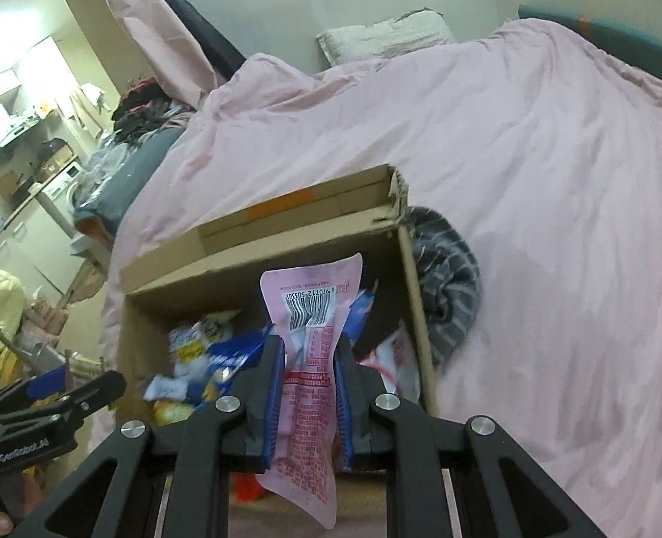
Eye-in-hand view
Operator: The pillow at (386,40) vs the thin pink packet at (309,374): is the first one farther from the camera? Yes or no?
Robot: yes
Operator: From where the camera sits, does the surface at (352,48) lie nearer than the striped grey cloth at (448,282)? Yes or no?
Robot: no
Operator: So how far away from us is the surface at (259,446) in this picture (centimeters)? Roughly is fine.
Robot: ~7 centimeters
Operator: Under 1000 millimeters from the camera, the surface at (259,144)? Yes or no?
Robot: yes
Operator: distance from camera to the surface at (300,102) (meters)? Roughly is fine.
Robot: ~0.84 meters
